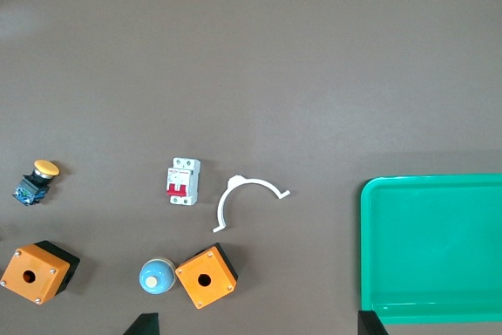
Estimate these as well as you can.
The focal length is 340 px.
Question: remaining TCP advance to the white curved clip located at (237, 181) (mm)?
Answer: 436 mm

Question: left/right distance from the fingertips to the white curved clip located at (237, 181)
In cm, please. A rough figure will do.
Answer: left by 6 cm

